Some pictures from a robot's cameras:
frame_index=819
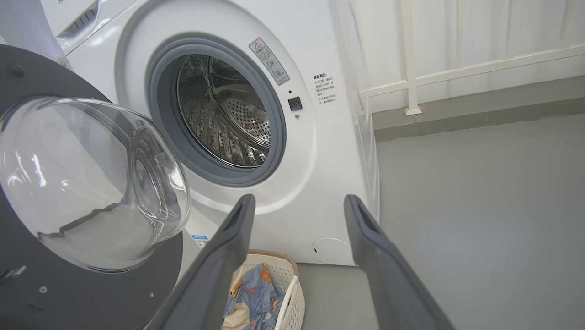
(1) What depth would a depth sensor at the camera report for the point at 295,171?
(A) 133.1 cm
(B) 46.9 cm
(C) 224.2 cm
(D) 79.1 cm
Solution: (B) 46.9 cm
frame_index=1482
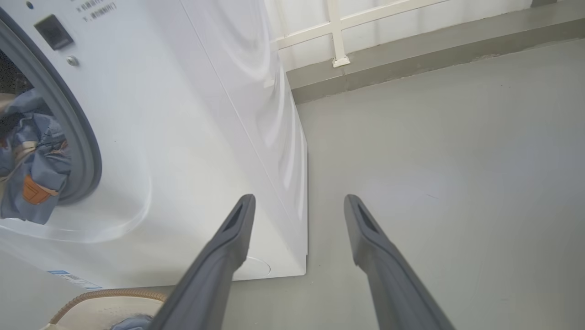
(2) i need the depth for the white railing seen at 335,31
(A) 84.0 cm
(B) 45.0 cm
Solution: (A) 84.0 cm
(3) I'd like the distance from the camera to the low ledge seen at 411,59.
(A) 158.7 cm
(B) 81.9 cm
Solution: (B) 81.9 cm
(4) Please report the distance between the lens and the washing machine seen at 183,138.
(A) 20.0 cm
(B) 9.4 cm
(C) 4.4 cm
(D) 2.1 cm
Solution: (A) 20.0 cm
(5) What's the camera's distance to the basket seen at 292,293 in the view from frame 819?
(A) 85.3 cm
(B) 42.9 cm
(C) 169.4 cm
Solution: (B) 42.9 cm
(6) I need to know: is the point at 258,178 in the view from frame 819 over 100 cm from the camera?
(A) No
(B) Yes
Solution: (A) No
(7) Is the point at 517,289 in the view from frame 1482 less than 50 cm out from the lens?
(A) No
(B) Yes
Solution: (B) Yes
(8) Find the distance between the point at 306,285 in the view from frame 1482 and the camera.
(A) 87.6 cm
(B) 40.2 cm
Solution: (B) 40.2 cm
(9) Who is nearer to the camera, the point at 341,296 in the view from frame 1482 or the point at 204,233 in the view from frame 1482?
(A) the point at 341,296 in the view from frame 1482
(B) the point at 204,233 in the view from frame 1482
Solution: (B) the point at 204,233 in the view from frame 1482
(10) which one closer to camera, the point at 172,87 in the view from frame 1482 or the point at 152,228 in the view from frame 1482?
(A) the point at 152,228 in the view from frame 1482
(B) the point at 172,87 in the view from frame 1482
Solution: (B) the point at 172,87 in the view from frame 1482
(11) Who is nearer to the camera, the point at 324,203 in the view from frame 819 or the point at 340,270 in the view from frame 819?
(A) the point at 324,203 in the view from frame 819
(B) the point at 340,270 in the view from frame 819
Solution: (A) the point at 324,203 in the view from frame 819
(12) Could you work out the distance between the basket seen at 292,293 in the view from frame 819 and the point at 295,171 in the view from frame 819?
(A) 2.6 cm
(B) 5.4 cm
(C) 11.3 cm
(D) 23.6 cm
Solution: (D) 23.6 cm
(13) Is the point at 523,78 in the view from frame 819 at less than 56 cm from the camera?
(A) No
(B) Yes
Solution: (A) No
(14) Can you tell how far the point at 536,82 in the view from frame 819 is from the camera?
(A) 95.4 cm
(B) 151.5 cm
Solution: (A) 95.4 cm
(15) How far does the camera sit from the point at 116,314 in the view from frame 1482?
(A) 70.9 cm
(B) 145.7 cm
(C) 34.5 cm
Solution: (C) 34.5 cm
